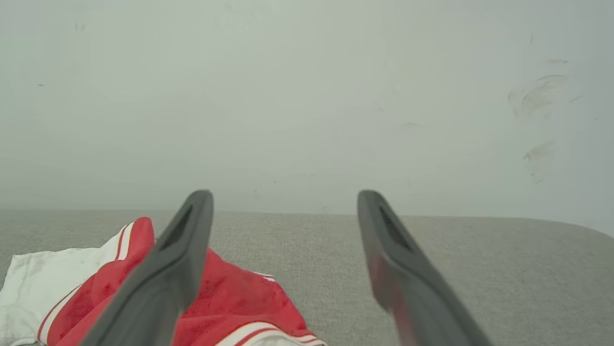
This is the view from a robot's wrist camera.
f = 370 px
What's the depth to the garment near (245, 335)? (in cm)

22.5 cm

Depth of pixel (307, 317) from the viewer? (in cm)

29.7 cm

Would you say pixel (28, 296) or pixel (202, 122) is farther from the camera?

Pixel (202, 122)

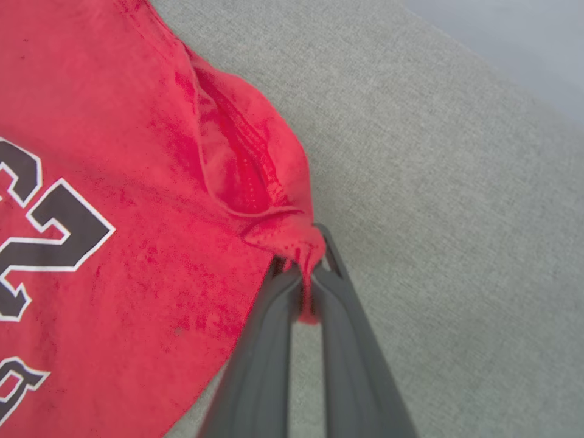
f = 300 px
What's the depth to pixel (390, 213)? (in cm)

17.8 cm

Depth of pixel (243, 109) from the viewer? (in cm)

16.9 cm

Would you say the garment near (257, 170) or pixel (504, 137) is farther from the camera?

Pixel (504, 137)

